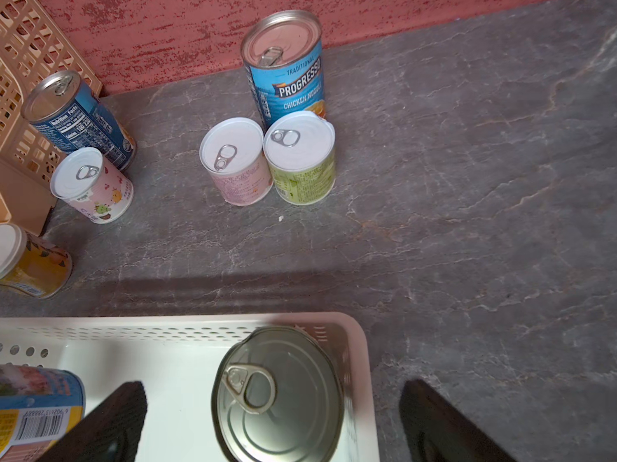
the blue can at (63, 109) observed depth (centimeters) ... 33
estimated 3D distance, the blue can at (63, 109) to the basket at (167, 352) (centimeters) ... 30
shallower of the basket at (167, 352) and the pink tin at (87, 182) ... basket
